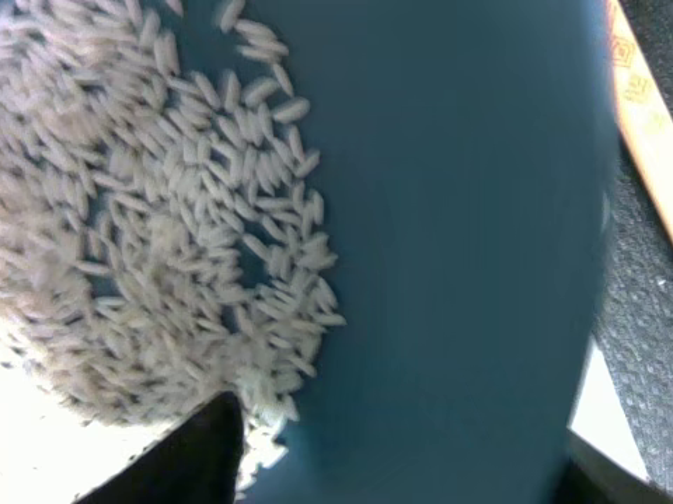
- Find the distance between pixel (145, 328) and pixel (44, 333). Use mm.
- 20 millimetres.
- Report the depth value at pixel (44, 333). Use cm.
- 9.5 centimetres.
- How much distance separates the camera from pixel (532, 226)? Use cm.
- 8.0 centimetres.
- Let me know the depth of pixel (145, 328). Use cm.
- 9.5 centimetres.
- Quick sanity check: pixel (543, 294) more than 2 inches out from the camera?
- Yes.
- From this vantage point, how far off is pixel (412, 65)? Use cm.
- 7.4 centimetres.
